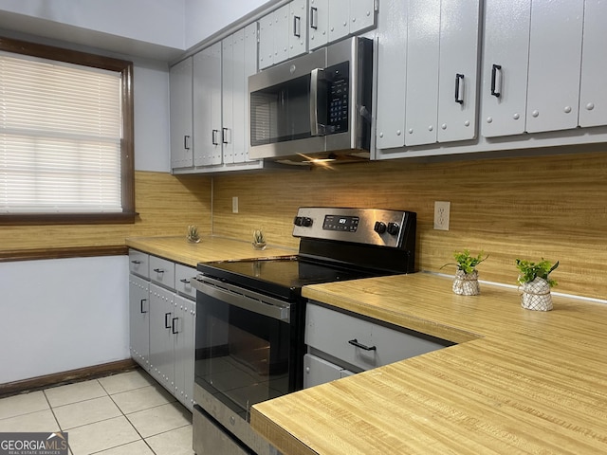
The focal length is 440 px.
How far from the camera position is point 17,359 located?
272 centimetres

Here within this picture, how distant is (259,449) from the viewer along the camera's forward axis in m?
1.62

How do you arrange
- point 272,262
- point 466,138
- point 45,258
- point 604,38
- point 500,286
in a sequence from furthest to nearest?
1. point 45,258
2. point 272,262
3. point 500,286
4. point 466,138
5. point 604,38

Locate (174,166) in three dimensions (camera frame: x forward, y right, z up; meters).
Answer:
(3.25, -0.95, 0.45)

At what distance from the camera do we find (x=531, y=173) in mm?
1562

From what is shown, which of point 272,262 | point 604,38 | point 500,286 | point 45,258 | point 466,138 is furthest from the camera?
point 45,258

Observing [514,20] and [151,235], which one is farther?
[151,235]

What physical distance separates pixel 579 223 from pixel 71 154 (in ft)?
9.36

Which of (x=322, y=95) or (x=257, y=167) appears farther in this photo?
(x=257, y=167)

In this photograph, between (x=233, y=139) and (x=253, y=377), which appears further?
(x=233, y=139)

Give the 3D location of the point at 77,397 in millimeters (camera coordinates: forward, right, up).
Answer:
(2668, -1366, -1028)

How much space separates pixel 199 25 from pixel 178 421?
7.73ft

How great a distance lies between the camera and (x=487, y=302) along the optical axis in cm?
138

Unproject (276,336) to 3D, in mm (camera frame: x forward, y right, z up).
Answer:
(1597, -98, -393)

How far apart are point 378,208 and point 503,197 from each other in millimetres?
614

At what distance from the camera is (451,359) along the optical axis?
90 cm

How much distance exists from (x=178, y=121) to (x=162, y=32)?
0.58 meters

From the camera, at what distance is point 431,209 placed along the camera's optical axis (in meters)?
1.90

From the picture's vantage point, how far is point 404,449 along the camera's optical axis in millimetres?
563

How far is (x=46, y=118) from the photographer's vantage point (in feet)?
9.15

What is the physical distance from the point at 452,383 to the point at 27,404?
2.70m

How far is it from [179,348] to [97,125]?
1.63 m

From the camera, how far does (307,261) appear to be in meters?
2.25
